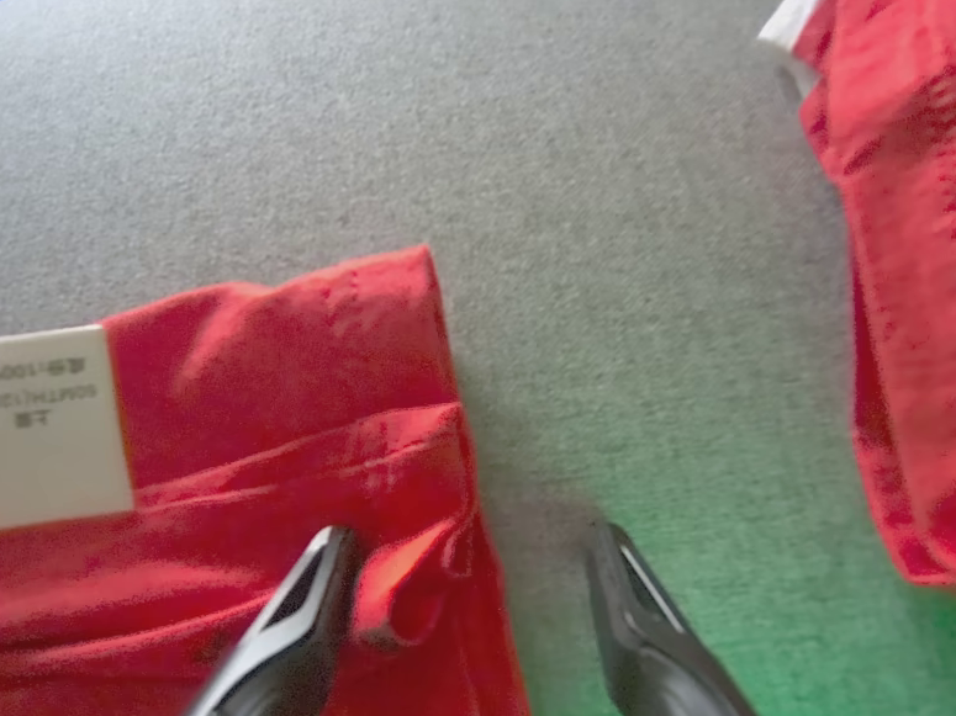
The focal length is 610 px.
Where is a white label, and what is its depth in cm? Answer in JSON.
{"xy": [27, 388], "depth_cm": 9.8}
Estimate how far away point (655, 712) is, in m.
0.072
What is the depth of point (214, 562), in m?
0.097
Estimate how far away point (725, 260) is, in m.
0.115
